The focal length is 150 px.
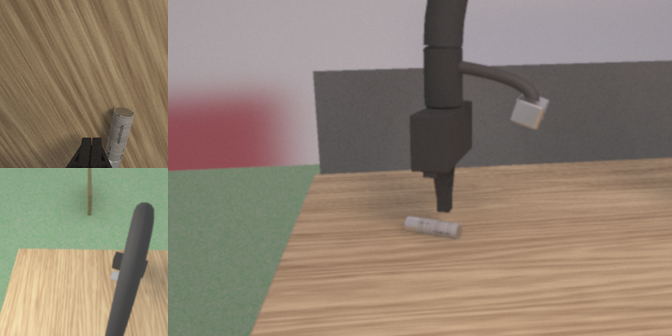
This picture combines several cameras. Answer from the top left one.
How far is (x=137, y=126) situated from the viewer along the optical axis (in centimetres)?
14.7

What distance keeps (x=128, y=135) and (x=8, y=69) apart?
12.2 cm

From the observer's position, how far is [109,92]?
0.455 ft

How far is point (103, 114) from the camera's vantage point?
14.7cm

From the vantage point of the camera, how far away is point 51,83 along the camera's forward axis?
5.64 inches

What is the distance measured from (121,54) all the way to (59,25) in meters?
0.06

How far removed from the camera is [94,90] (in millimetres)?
140

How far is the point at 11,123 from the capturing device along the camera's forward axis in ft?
0.54

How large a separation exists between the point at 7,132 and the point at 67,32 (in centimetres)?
12.0

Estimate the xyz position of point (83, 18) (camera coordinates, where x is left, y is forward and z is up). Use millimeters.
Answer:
(0, 121, 52)

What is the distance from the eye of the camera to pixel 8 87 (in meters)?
0.15

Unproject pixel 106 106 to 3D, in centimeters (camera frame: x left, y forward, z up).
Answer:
(-2.2, 14.4, -2.2)

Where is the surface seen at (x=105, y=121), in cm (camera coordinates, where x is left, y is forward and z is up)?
(-2.1, 14.9, -3.8)

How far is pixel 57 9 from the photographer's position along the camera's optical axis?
12.2 cm

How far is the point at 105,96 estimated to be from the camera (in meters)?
0.14
